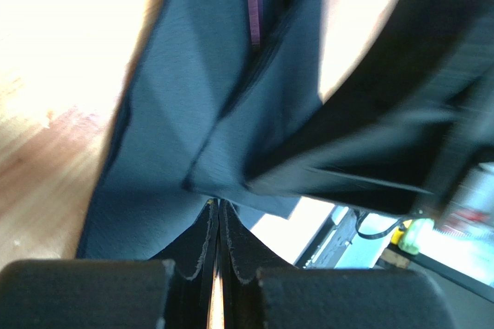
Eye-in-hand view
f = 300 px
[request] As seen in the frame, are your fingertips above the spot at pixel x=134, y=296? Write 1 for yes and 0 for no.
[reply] 1
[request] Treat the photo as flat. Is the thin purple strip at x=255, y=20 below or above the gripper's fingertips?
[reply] above
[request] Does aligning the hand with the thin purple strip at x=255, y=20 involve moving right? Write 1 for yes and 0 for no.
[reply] 1
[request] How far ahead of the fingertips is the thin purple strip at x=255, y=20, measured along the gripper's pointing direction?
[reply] 4.9 cm
